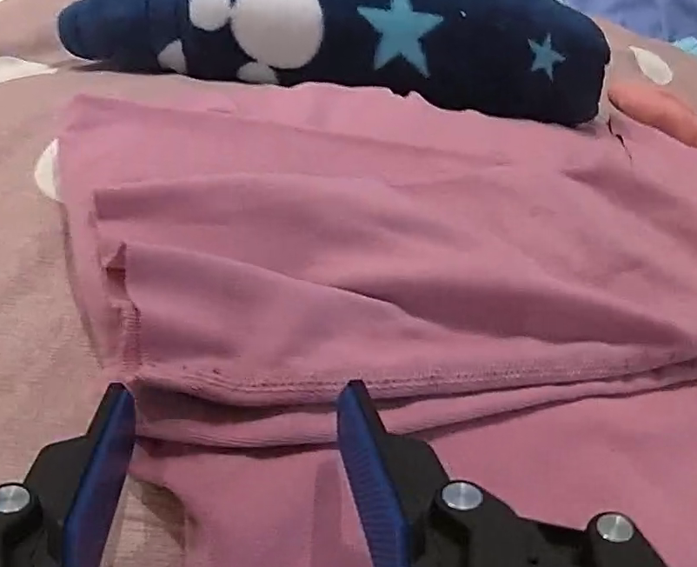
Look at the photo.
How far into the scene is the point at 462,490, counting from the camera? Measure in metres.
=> 0.081 m
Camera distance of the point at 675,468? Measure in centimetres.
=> 15.3 cm
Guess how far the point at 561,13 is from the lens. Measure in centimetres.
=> 29.8 cm
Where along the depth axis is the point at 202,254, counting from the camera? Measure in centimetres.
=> 14.1 cm
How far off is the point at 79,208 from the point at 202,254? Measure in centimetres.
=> 5.3 cm
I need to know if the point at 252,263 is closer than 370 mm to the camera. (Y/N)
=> Y
